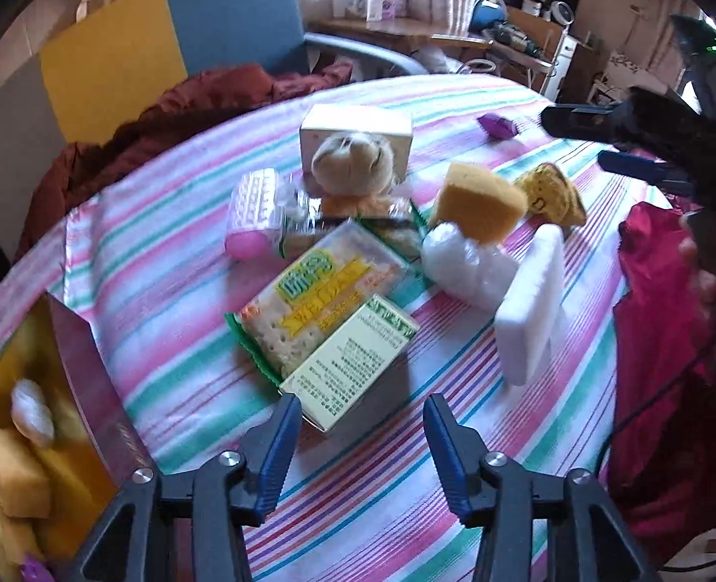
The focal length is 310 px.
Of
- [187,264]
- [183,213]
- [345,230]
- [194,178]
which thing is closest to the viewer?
[345,230]

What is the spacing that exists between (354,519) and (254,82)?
583mm

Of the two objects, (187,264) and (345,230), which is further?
(187,264)

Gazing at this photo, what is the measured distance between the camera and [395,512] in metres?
0.127

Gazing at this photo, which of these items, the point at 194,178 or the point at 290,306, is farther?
the point at 194,178

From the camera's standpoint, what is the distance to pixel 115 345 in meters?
0.170

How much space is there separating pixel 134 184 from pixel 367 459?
371 millimetres

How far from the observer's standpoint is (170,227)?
23.3 centimetres

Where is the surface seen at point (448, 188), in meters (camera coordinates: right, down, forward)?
(0.058, -0.067, 0.182)

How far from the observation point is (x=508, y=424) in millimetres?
153

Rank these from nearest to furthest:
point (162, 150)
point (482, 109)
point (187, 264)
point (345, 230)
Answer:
point (345, 230) < point (187, 264) < point (162, 150) < point (482, 109)

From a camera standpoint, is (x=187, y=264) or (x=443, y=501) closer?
(x=443, y=501)

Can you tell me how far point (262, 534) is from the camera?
0.380 feet

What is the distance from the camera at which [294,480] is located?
5.29 inches

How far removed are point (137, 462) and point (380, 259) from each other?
0.182m

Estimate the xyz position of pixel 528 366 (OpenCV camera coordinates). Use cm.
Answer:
(9.4, 4.0, 14.5)

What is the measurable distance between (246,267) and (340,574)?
0.675ft

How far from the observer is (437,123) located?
347 mm

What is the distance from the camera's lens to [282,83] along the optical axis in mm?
454

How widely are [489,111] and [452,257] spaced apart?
1.263 feet

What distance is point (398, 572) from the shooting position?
0.106 m

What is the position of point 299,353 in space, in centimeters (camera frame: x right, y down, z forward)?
(-3.1, 3.3, 15.7)

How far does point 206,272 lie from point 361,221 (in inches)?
4.67
